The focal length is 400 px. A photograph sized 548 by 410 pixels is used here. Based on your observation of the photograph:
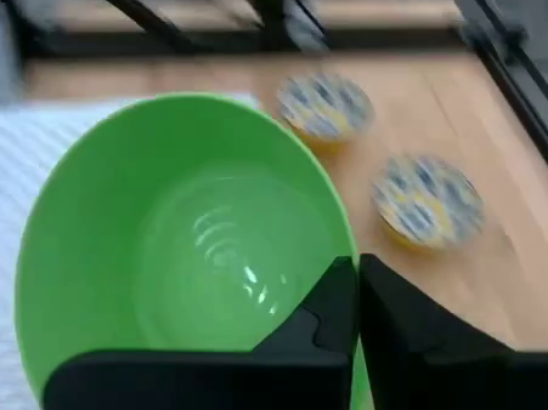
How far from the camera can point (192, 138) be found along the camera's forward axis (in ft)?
0.49

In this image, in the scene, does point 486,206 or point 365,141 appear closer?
point 486,206

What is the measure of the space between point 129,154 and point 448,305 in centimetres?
39.3

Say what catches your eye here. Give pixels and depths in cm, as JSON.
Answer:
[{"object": "green bowl", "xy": [165, 250], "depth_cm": 16.7}]

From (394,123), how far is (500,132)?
165mm

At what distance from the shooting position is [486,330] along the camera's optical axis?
406 mm

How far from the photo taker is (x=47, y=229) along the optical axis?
0.14 meters

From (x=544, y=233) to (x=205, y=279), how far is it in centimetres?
48.7

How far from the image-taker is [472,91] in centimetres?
62.9

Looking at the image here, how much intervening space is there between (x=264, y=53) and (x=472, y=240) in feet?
1.52

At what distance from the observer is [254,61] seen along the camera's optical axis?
0.68 meters

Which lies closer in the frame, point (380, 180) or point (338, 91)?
point (380, 180)

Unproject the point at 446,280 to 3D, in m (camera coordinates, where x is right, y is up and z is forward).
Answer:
(0.202, -0.089, 0.440)

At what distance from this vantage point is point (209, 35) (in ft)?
2.32

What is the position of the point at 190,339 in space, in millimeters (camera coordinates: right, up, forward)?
(-32, -53, 158)

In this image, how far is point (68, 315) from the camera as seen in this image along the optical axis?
14.6cm

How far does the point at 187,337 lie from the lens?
158 millimetres

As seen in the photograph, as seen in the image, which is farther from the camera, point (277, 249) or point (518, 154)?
point (518, 154)
